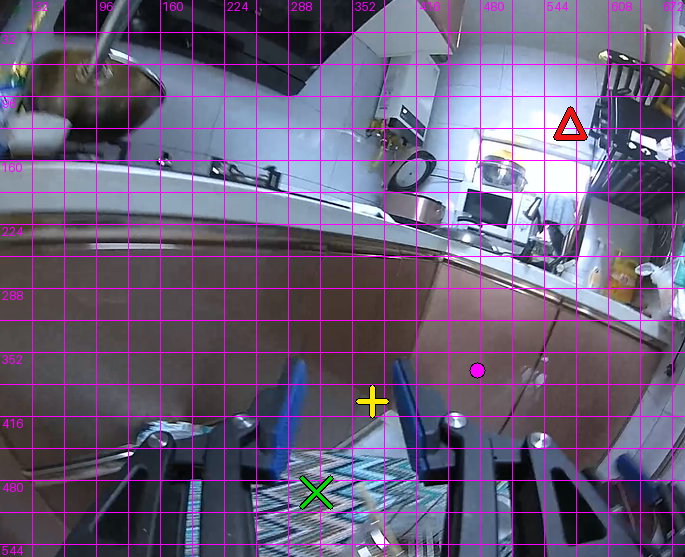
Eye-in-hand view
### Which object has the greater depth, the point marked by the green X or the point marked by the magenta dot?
Probably the point marked by the magenta dot.

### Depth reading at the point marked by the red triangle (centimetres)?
I'd say 102.8cm.

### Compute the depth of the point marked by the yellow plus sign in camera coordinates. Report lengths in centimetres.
Around 92.7cm.

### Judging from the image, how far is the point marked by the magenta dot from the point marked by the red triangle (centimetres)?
I get 137.4cm.

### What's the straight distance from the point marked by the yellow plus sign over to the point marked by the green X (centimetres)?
Roughly 66.2cm.

